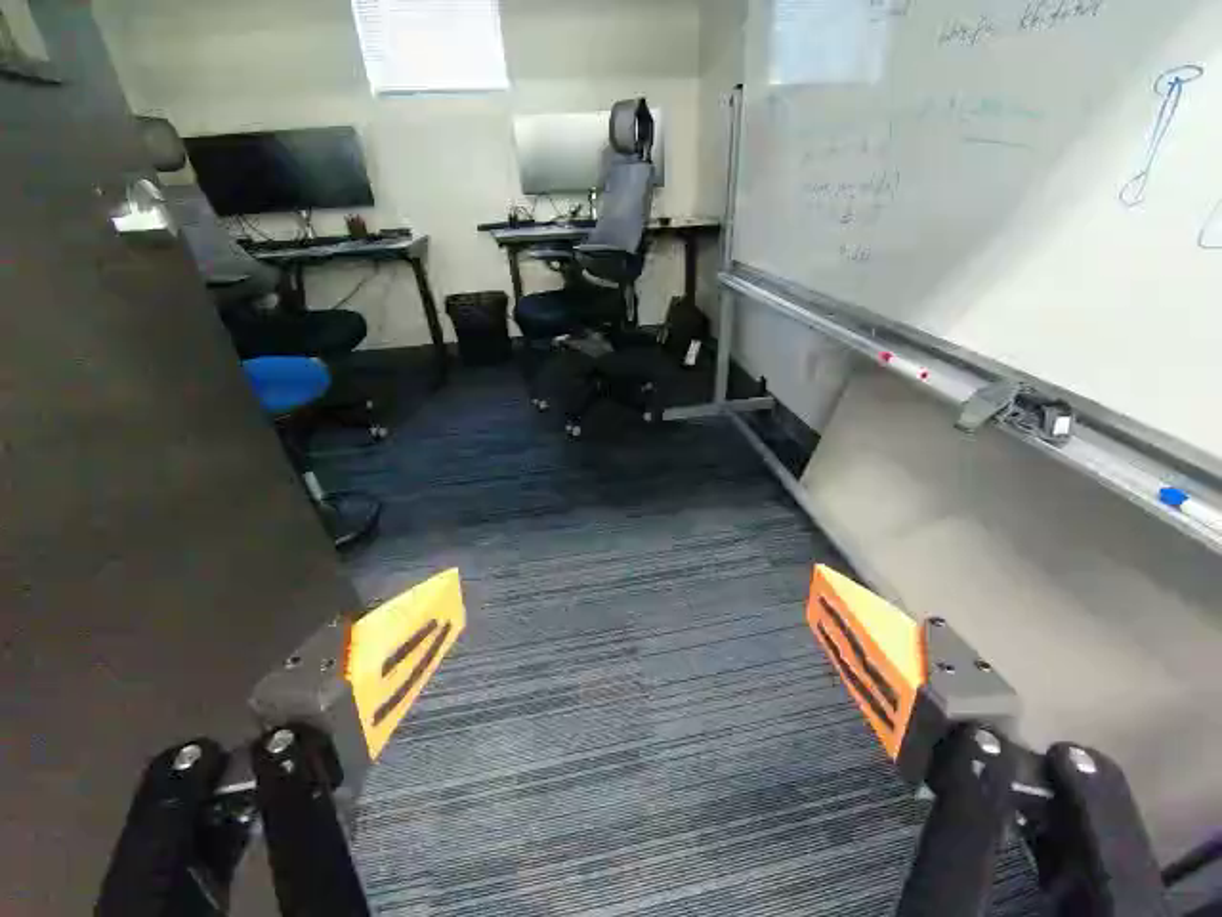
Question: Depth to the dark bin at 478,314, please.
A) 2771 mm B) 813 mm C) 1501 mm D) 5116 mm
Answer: A

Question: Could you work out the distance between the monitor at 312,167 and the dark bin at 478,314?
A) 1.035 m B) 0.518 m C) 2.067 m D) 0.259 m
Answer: A

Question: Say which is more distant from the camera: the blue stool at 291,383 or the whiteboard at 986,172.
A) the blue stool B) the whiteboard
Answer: A

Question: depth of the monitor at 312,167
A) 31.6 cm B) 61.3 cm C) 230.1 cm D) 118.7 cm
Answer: C

